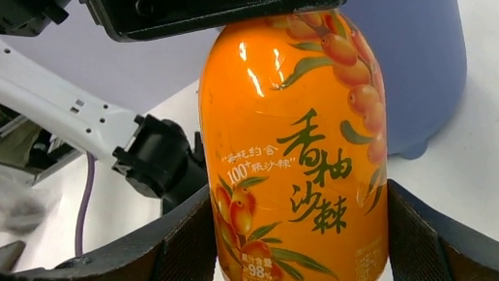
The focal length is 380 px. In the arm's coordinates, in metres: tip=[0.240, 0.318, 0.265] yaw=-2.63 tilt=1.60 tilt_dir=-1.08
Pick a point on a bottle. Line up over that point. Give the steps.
Bottle: at (292, 99)
Where the gripper would land: (303, 179)
Gap right in the image ≈ 0.022 m, ignoring height (the point only appears left of the landing spot because of the viewpoint)
Gap up in the image ≈ -0.009 m, ignoring height (the point only appears above the landing spot because of the viewpoint)
Image right, in the arm's axes = (cos(yaw), sin(yaw)) = (cos(-2.63), sin(-2.63)) = (-0.872, -0.490)
Image up, in the arm's axes = (-sin(yaw), cos(yaw)) = (0.490, -0.872)
Move = gap right × image right + gap up × image up = 0.022 × (-0.872, -0.490) + (-0.009) × (0.490, -0.872) = (-0.024, -0.003) m
Goal = tip + move = (0.240, 0.318) + (-0.024, -0.003) = (0.216, 0.315) m
Distance to move = √((-0.024)² + (-0.003)²) = 0.024 m
Lined up already (within 0.02 m)? 0.024 ≥ 0.02, so no
